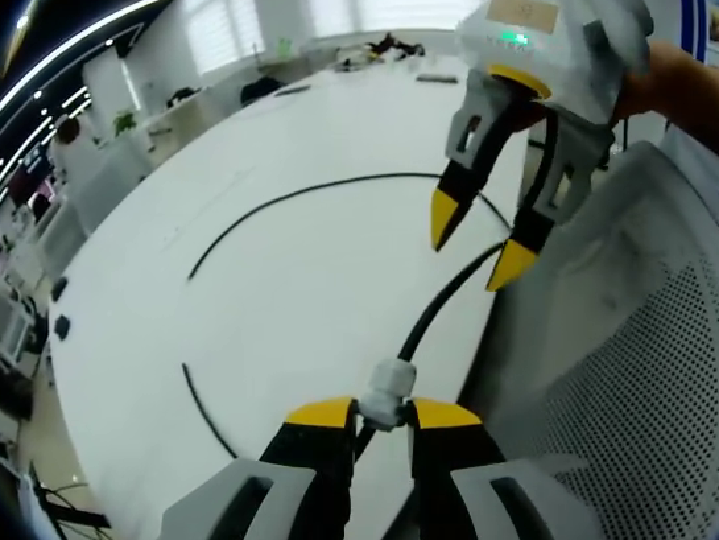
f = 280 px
depth from camera for the white table at 284,296
Options: 35 cm | 18 cm
35 cm

Compute the depth of pixel 176,283 in camera coordinates.
Options: 75 cm | 40 cm | 139 cm
40 cm

Estimate depth: pixel 289,78.
Options: 120 cm | 560 cm | 335 cm | 200 cm
200 cm

